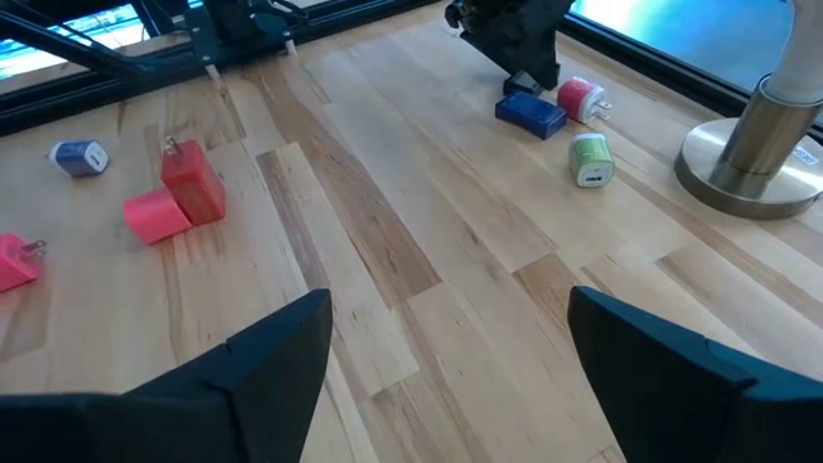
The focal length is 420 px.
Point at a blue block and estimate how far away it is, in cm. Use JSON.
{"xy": [521, 108], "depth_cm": 40.2}
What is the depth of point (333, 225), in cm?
34.5
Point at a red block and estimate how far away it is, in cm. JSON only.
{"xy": [189, 178], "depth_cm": 32.8}
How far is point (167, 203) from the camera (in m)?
0.334
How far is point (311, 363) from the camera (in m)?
0.089
